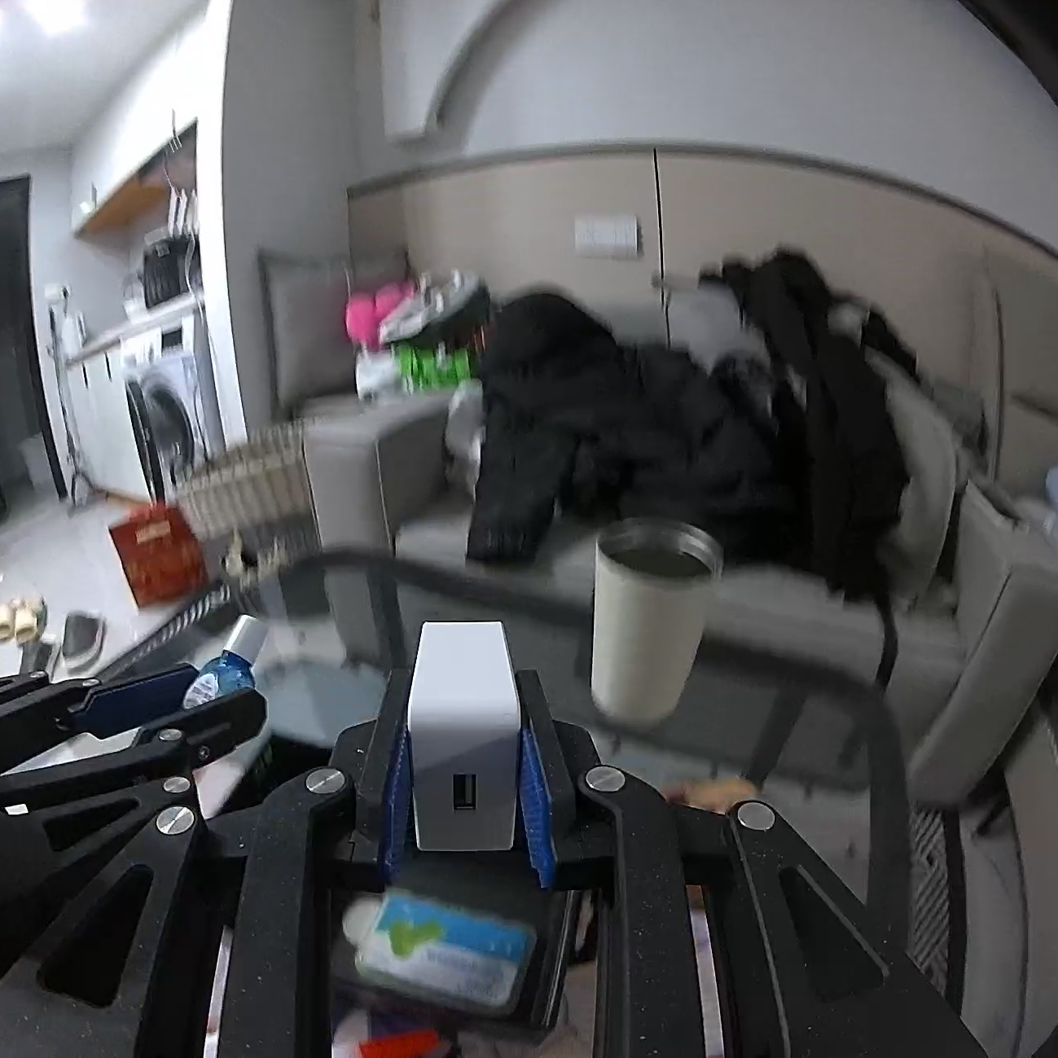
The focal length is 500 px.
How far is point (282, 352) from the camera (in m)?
1.25
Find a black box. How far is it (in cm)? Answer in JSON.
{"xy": [439, 952], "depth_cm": 18.3}
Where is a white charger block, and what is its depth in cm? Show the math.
Position in the image: (462, 731)
Edge pixels: (408, 737), (520, 737)
Size in pixels = 520 - 408 = 112 px
Physical size ≈ 2.3 cm
Depth = focal length * physical size / size in pixels = 500 * 2.3 / 112 = 10.3 cm
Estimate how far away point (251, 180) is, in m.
1.02
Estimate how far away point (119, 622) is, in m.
1.25
